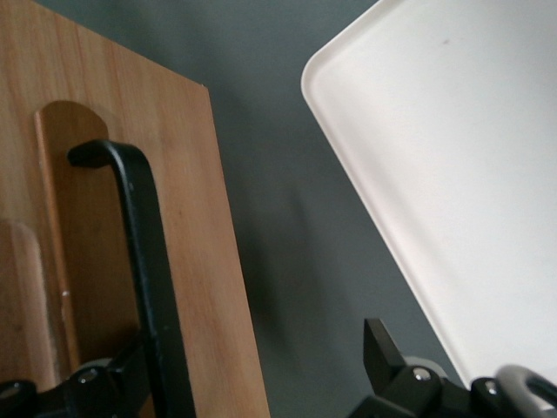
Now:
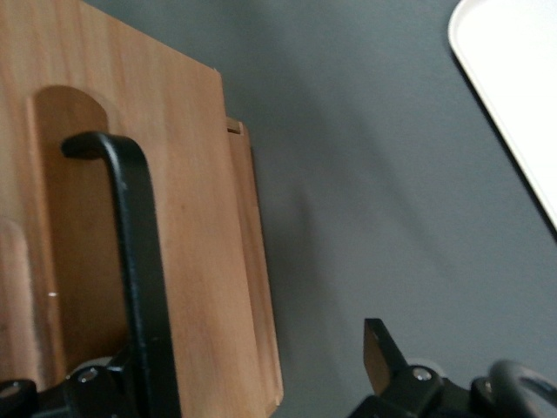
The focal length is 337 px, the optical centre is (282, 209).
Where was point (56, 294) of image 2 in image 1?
moved
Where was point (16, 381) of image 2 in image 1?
on the gripper
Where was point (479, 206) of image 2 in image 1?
[336, 229]
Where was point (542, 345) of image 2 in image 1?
hidden
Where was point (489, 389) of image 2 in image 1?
on the gripper
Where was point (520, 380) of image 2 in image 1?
on the gripper
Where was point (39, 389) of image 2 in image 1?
on the gripper
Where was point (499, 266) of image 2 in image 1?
[354, 278]
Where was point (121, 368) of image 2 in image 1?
on the gripper
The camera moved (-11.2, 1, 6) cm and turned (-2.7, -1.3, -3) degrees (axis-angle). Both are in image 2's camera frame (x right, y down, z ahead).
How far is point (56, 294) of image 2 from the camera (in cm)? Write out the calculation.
In image 1: it moved, so can't triangulate
Estimated depth ≈ 12.5 cm
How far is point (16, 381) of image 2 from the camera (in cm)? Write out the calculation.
In image 1: it moves with the camera, so can't triangulate
Estimated depth ≈ 9.5 cm
